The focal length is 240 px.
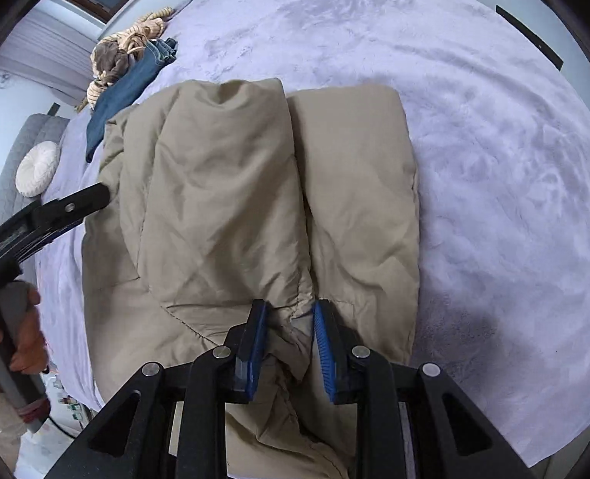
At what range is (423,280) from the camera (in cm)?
14.5

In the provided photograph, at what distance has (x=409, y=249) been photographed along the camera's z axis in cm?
11.1

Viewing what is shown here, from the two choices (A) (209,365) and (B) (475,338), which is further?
(B) (475,338)

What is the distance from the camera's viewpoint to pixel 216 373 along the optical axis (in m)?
0.065

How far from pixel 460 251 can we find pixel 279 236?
0.399 ft

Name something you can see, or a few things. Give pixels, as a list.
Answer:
- jacket (227, 186)
- round white cushion (38, 169)

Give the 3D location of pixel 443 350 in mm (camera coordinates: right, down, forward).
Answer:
(102, 74, 125)

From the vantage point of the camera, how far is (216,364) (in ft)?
0.226

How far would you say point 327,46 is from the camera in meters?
0.223

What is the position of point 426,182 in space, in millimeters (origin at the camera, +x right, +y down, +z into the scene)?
(97, -42, 151)

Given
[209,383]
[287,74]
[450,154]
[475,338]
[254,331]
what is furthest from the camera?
[287,74]

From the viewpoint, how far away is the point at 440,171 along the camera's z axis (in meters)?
0.149

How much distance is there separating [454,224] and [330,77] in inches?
7.69

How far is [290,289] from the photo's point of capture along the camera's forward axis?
0.398ft

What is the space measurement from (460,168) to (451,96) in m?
0.090

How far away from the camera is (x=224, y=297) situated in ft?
0.409

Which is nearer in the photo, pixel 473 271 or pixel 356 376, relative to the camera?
pixel 356 376

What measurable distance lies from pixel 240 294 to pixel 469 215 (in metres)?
0.159
